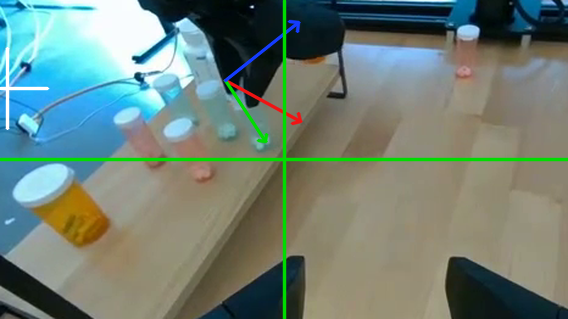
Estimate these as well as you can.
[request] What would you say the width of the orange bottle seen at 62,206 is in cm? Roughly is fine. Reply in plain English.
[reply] My estimate is 4 cm.
